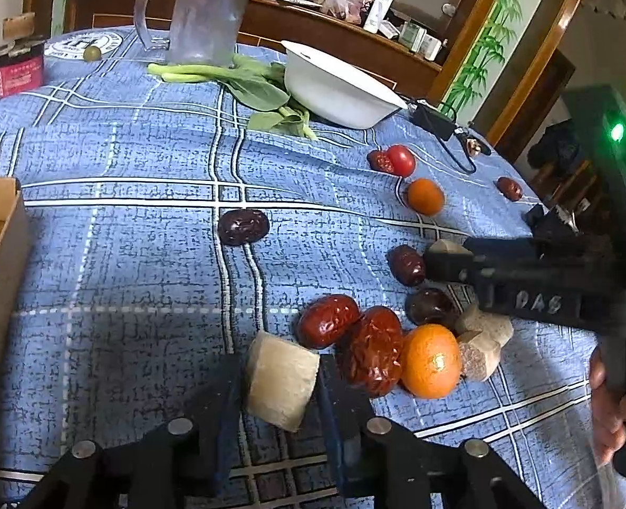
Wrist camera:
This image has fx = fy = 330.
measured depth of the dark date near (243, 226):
16.1 centimeters
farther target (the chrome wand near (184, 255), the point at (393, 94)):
no chrome wand in this image
